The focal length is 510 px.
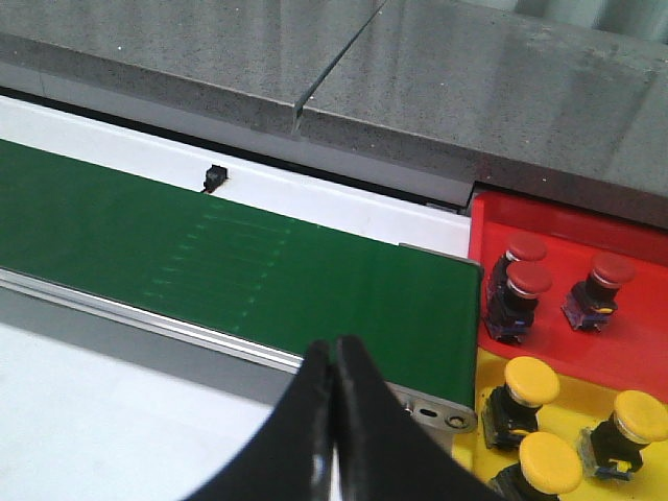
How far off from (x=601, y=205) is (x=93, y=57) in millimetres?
621

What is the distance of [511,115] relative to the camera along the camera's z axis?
0.655 meters

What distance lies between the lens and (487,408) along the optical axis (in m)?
0.410

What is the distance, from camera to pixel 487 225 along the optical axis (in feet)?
2.038

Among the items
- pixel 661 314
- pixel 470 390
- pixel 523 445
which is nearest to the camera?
pixel 523 445

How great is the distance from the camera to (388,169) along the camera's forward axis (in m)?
0.631

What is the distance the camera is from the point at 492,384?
440mm

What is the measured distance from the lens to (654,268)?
1.950ft

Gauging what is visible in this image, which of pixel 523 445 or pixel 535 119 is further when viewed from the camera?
pixel 535 119

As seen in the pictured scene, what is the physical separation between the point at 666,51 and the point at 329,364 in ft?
3.744

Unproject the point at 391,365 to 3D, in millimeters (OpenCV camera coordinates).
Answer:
(44, 91, 368)

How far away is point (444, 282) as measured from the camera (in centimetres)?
43.9

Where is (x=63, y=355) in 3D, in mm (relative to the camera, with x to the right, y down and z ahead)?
(-218, 95, 423)

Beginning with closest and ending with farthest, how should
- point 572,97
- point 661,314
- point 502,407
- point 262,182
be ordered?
point 502,407 → point 661,314 → point 262,182 → point 572,97

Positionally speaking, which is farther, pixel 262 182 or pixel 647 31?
pixel 647 31

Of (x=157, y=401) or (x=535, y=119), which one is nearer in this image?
(x=157, y=401)

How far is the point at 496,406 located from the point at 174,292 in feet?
0.854

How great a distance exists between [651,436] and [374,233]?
0.325 m

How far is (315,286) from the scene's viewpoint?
0.418 metres

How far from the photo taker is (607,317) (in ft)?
1.593

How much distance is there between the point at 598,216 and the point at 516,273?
0.714 feet

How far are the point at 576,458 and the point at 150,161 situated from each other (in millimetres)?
547

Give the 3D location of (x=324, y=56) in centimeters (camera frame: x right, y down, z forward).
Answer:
(-0.9, -25.4, 72.1)
